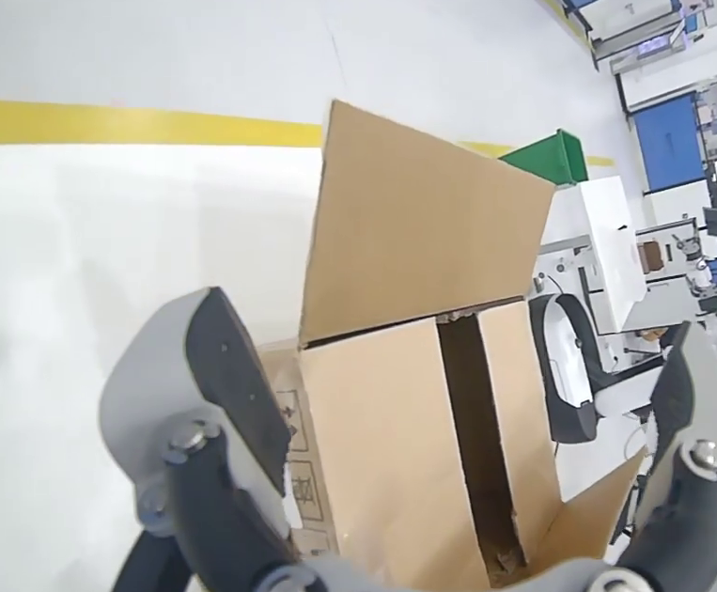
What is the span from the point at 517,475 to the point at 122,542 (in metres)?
0.30

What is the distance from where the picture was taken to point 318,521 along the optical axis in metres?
0.24

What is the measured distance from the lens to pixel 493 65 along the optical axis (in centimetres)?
253.5

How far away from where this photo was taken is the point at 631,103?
4938 mm

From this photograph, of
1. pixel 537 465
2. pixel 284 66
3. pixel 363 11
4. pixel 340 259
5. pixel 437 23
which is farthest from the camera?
pixel 437 23

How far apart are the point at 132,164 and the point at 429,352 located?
0.846 ft

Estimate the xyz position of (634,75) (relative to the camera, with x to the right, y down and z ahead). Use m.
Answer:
(3.255, -2.675, 4.834)

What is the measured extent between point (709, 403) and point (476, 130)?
7.845 ft

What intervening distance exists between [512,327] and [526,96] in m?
2.94

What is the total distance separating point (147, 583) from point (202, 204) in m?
0.35

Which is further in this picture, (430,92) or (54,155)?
(430,92)

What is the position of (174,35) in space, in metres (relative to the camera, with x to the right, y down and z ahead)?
(-0.433, -0.614, 1.145)

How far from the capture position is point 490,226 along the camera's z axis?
348 millimetres

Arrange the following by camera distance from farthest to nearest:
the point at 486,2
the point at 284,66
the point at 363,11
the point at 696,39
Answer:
1. the point at 696,39
2. the point at 486,2
3. the point at 363,11
4. the point at 284,66

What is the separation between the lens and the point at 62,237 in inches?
12.77

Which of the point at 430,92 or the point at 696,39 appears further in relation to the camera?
the point at 696,39

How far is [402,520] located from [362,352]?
0.337ft

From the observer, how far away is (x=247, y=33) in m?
1.30

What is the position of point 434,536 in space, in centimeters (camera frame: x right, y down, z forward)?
(4.7, 15.3, 27.8)

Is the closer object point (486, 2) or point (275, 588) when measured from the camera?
point (275, 588)

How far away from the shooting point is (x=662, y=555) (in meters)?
0.06

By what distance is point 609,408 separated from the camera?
198.6cm

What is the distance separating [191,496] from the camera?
0.07 m
